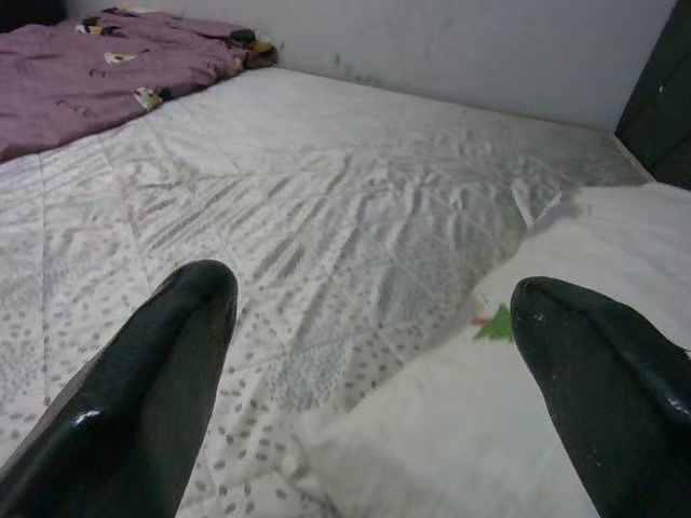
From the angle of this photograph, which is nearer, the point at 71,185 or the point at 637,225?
the point at 637,225

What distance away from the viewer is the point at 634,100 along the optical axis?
1.192 meters

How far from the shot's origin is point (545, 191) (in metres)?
0.879

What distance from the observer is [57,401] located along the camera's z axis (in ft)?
0.198

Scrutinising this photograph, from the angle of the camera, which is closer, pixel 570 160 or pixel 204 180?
pixel 204 180

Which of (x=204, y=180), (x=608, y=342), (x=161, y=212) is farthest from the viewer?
(x=204, y=180)

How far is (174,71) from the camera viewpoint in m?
1.110

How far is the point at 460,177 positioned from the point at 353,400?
1.974ft

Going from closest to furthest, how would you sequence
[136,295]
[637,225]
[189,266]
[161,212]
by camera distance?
[189,266]
[637,225]
[136,295]
[161,212]

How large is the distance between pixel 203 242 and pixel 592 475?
0.552 m

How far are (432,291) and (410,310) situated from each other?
5.3cm

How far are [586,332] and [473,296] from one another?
1.063ft

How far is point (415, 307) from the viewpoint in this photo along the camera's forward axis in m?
0.525

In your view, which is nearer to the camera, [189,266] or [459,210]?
[189,266]

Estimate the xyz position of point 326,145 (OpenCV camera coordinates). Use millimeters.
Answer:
(-46, -237, 924)

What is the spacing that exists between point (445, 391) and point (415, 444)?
38 mm

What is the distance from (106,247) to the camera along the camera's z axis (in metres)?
0.539

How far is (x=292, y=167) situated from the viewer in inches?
31.72

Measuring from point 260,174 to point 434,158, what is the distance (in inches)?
15.40

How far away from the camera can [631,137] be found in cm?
115.8

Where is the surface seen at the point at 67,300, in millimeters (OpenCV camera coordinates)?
(-293, 44, 457)

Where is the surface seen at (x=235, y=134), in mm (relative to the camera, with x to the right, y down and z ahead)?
(-233, -256, 908)

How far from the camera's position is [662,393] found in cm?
6.1
